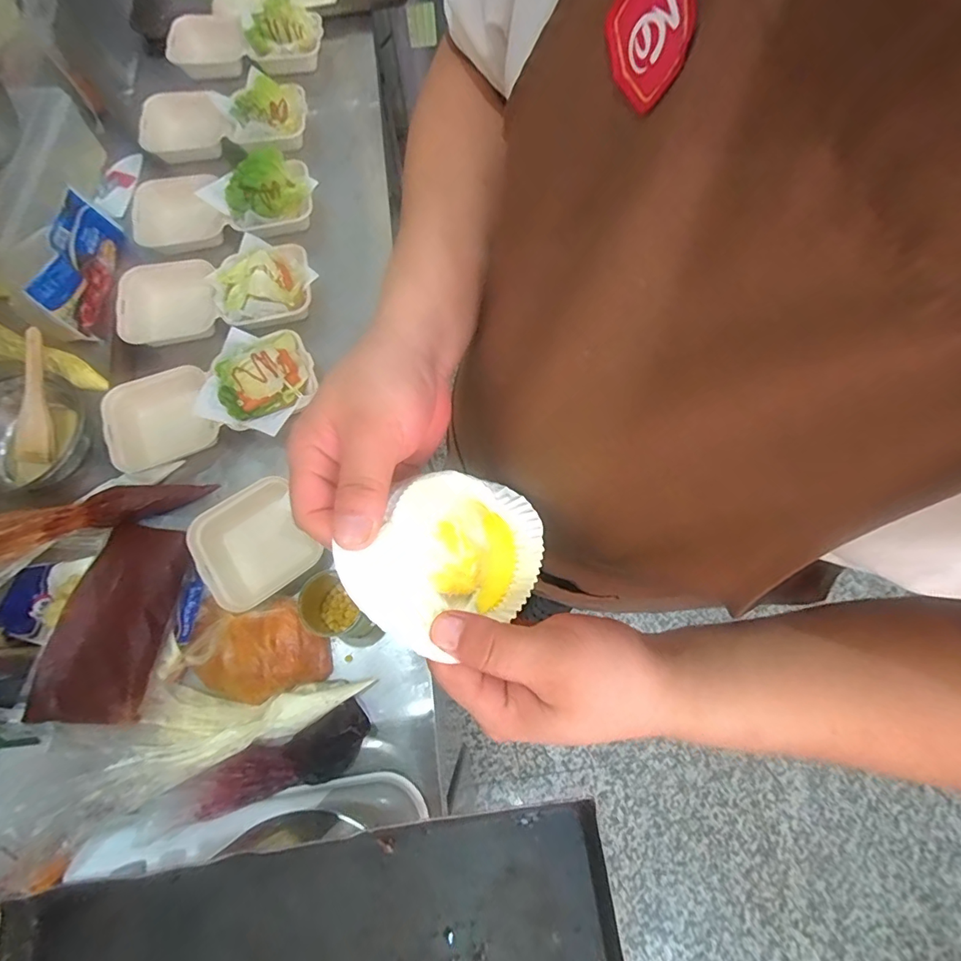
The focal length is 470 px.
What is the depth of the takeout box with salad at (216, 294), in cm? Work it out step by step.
Edges: (115, 313), (317, 273)
True size ≈ 34.4 cm
Size in pixels = sqrt((317 - 115)^2 + (313 - 273)^2) = 206 px
Distance = focal length * true size / size in pixels = 470 * 34.4 / 206 = 78.5 cm
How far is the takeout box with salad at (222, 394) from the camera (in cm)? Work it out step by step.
Edges: (101, 426), (314, 366)
True size ≈ 33.7 cm
Size in pixels = sqrt((314 - 101)^2 + (426 - 366)^2) = 221 px
Distance = focal length * true size / size in pixels = 470 * 33.7 / 221 = 71.7 cm
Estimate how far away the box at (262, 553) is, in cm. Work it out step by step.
Edges: (213, 599), (317, 542)
True size ≈ 16.1 cm
Size in pixels = sqrt((317 - 213)^2 + (599 - 542)^2) = 119 px
Distance = focal length * true size / size in pixels = 470 * 16.1 / 119 = 63.6 cm
